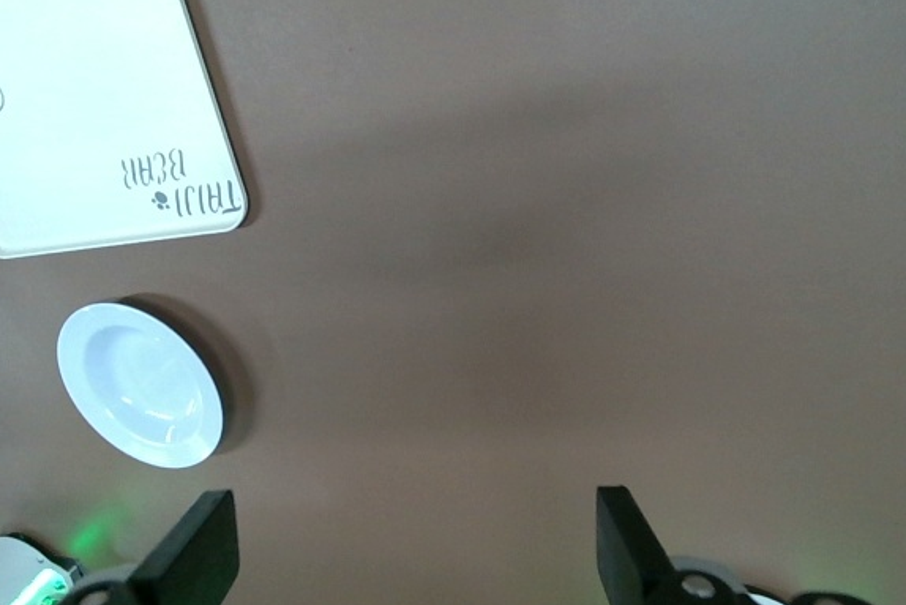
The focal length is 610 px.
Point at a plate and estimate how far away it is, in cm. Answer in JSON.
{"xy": [136, 381], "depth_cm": 72.5}
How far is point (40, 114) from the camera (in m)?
0.615
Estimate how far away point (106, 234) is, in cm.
65.4
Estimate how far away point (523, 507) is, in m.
0.642
